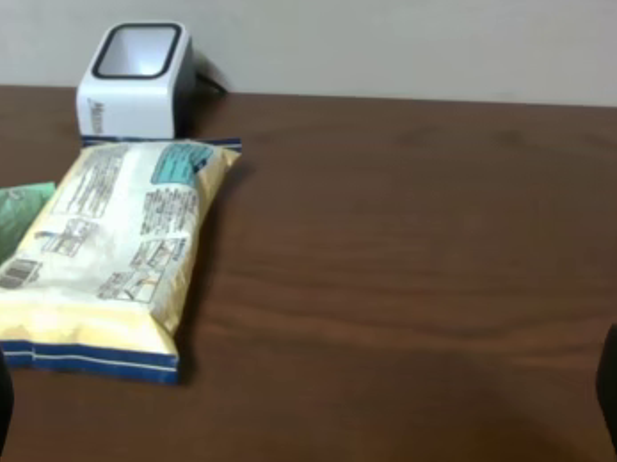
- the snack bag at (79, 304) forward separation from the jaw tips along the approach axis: 17.4 centimetres.
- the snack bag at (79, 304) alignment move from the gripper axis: 11.4 centimetres left, then 11.5 centimetres down.
